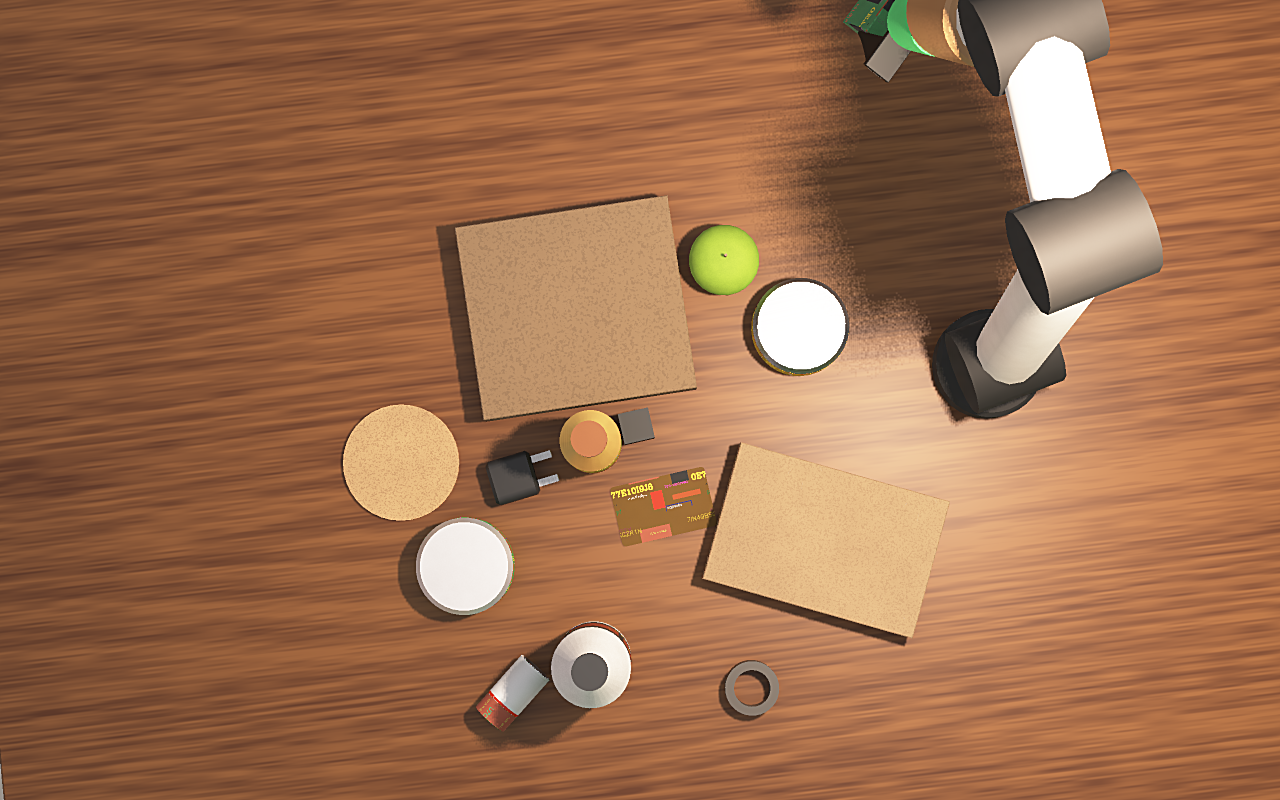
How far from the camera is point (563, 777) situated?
6.261ft

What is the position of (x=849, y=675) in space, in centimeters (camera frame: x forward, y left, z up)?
(191.3, -18.6, -24.4)

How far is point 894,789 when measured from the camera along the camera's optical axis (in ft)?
6.26

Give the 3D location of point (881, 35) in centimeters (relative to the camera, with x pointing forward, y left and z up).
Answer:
(169.5, -19.0, 28.6)

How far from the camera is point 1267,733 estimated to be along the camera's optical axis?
1910mm

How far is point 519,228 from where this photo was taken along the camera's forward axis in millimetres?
1899

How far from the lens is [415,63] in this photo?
1.94 meters

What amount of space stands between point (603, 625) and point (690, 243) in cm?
35.0

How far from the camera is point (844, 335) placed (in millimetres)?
1894

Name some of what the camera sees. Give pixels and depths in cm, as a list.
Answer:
- battery [512,693]: 187.9 cm

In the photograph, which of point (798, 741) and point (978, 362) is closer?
point (978, 362)

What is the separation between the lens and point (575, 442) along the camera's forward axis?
1.78 meters

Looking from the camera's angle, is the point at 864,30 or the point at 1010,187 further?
the point at 1010,187

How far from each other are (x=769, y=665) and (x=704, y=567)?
0.10 m

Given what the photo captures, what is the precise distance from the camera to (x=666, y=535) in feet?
6.29

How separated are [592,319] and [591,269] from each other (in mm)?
44

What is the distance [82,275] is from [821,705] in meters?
0.76
